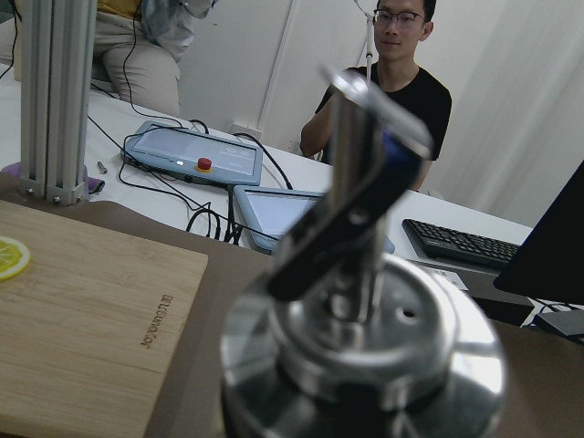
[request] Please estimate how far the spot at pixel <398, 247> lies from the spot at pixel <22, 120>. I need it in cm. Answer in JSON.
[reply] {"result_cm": 71.6}
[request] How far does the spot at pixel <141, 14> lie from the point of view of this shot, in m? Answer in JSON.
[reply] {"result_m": 1.427}
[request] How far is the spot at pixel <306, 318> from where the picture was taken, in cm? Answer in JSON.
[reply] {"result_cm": 15.8}
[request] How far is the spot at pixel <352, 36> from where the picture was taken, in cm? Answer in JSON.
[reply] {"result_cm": 218.8}
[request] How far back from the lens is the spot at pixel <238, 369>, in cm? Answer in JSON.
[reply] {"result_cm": 15.9}
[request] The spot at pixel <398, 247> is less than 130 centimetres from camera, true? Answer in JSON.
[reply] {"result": true}
